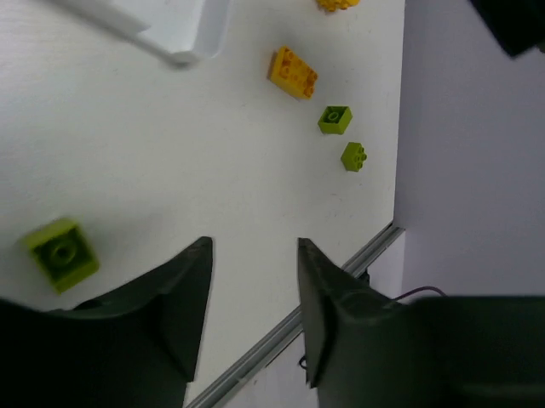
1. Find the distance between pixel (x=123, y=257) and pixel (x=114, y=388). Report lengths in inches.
roughly 8.9 in
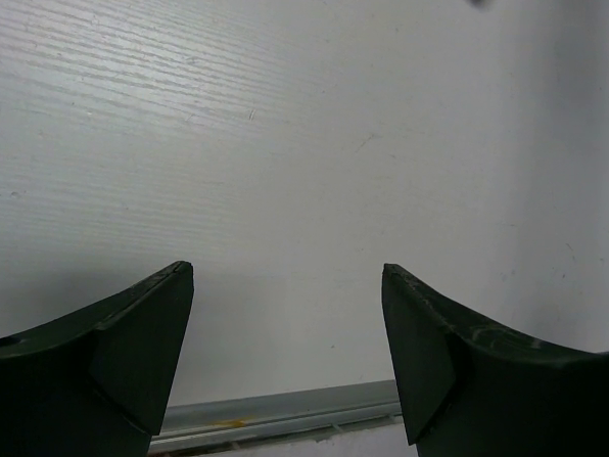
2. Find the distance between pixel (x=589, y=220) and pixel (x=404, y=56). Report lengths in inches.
roughly 13.5 in
